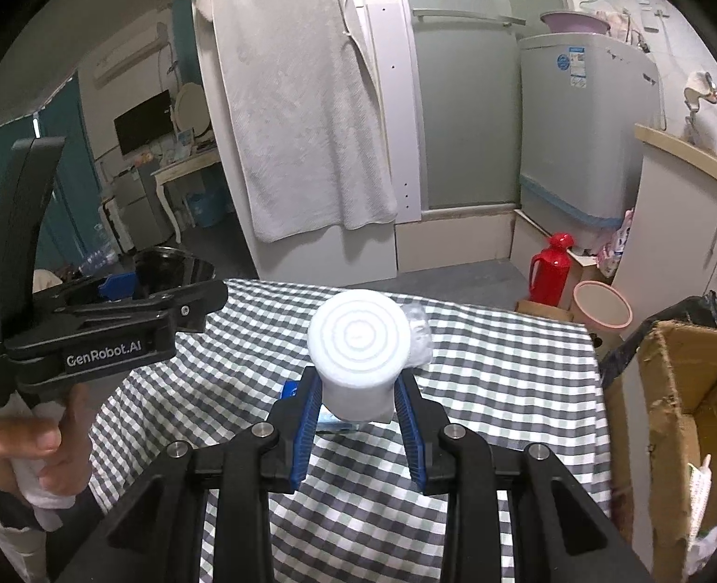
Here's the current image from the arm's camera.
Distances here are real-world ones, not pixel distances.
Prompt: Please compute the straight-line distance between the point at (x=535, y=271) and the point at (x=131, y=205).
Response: Approximately 306.7 cm.

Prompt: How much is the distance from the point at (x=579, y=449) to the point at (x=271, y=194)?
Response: Around 107.5 cm, point to point.

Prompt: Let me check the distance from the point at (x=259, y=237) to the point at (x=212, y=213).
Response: 173.8 cm or so.

